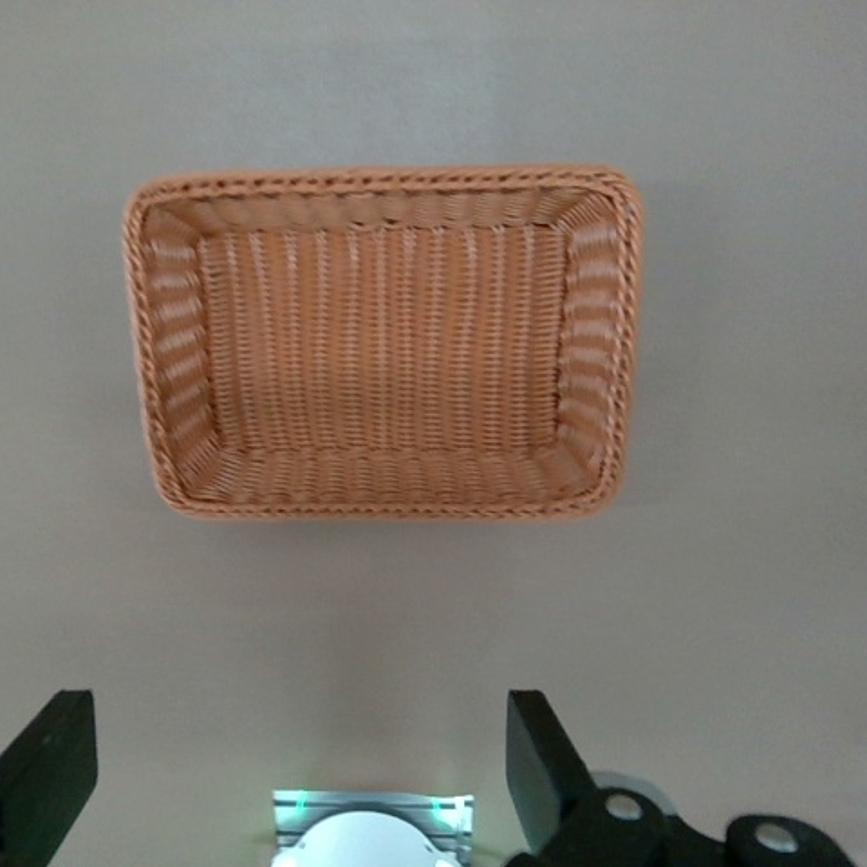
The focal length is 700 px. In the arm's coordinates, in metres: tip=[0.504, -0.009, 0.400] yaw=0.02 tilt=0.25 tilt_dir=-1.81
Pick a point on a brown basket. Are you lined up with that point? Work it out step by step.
Brown basket: at (371, 342)
Where the gripper would land: (366, 353)
Error right in the picture ≈ 0.003 m
Error up in the picture ≈ 0.009 m
Picture right, in the arm's axes = (cos(yaw), sin(yaw)) = (cos(0.02), sin(0.02)) = (1.000, 0.020)
Picture up, in the arm's axes = (-sin(yaw), cos(yaw)) = (-0.020, 1.000)
Move = error right × picture right + error up × picture up = 0.003 × (1.000, 0.020) + 0.009 × (-0.020, 1.000) = (0.003, 0.009) m
New position = tip + move = (0.504, -0.009) + (0.003, 0.009) = (0.507, 0.000) m
Length of the move = √(0.003² + 0.009²) = 0.009 m
Lined up (within 0.02 m)? 0.009 < 0.02, so yes
